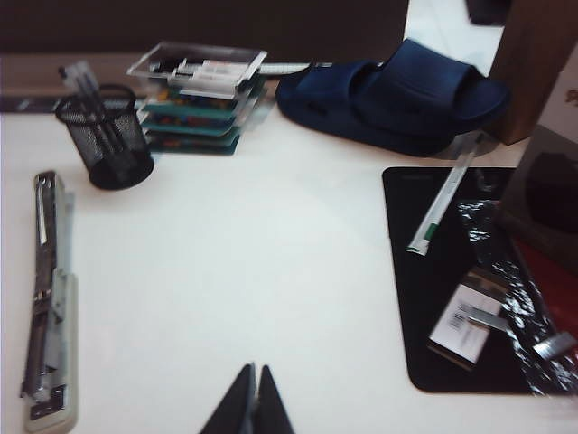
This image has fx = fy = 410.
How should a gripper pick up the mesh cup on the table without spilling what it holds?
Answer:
Grip it gently around its sides and keep it upright while lifting.
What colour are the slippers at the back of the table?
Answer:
The slippers are dark blue.
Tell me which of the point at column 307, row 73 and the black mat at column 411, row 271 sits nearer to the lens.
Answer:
The black mat at column 411, row 271, it seems.
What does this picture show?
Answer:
A white tabletop seen from above a gripper, with a black mesh cup, a stack of packaged items, dark blue slippers, a long narrow object on the left and a black mat with small packaged items on the right.
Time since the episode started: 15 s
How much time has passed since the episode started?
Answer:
15 s
